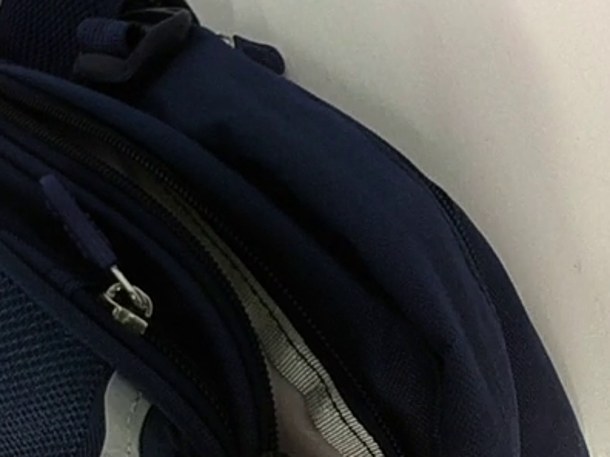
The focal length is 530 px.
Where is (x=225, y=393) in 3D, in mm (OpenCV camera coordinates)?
(-14, 30, 92)

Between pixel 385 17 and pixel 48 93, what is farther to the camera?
pixel 385 17

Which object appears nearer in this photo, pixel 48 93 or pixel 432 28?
pixel 48 93

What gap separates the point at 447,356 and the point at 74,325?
7.9 centimetres

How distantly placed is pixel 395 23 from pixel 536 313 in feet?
0.41

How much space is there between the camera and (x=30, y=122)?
10.5cm

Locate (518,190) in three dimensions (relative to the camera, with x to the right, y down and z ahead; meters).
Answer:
(0.077, -0.013, 0.182)

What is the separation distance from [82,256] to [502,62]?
6.43 inches

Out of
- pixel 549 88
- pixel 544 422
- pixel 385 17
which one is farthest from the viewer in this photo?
pixel 385 17

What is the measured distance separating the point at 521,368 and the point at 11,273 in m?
0.14

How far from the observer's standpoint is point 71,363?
0.09 m

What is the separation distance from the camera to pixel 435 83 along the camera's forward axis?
0.645 feet

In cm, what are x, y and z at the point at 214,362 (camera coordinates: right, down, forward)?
(-1.6, 2.5, 9.5)

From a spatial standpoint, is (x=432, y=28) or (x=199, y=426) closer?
(x=199, y=426)

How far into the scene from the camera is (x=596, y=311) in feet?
0.55

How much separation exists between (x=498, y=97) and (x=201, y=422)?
158 millimetres

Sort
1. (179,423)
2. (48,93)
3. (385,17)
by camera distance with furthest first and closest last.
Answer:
1. (385,17)
2. (48,93)
3. (179,423)

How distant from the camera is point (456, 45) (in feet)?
0.63

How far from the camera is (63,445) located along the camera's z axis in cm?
9.1

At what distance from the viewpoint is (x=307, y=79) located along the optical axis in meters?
0.22

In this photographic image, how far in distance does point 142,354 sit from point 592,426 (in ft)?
0.52

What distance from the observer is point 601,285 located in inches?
6.56

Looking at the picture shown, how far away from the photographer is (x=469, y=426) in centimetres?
11.0
